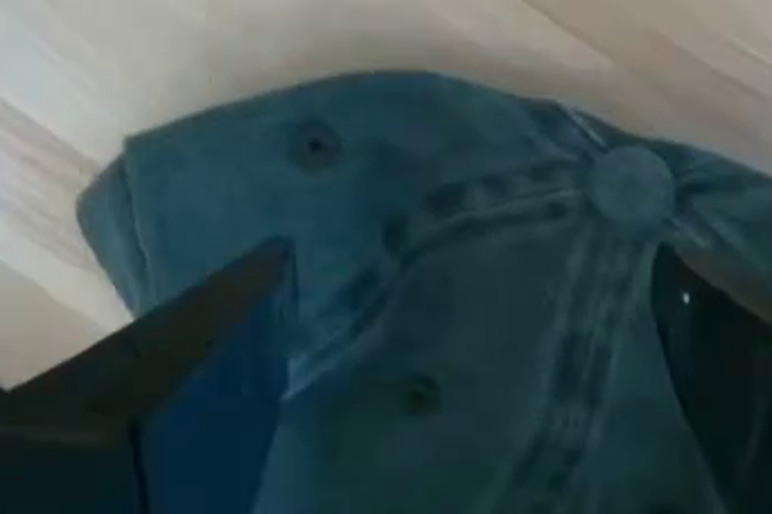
> How far should the jaws open to grab the top button located at (x=630, y=195)?
From the image, the width of the top button located at (x=630, y=195) is estimated at 0.016 m.
> Report the depth value at the top button located at (x=630, y=195).
The estimated depth of the top button located at (x=630, y=195) from the camera is 0.142 m.
